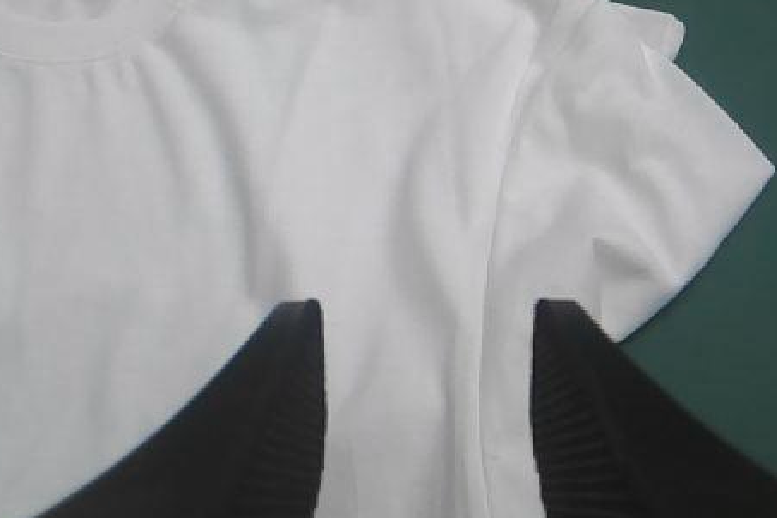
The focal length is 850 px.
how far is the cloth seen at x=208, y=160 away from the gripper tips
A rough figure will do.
Something like 24 cm.
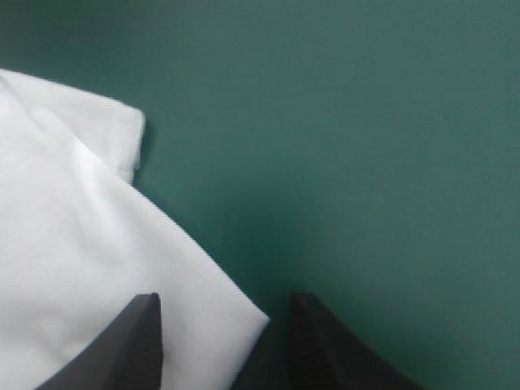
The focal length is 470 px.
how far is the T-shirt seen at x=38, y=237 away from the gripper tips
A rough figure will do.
Something like 6 cm.
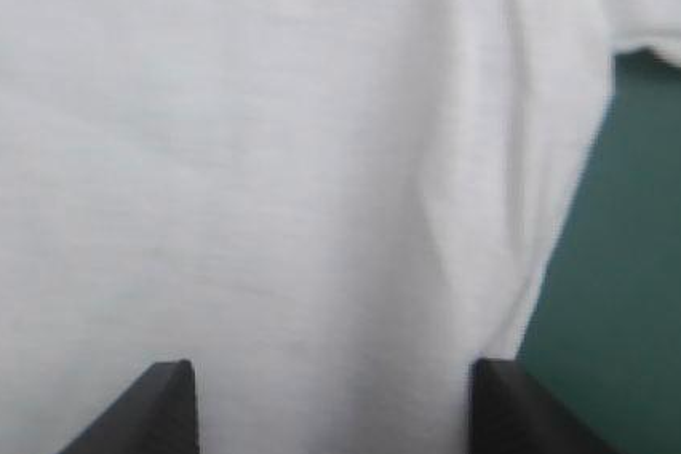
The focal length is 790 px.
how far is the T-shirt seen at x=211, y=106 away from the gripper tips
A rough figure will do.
Something like 5 cm.
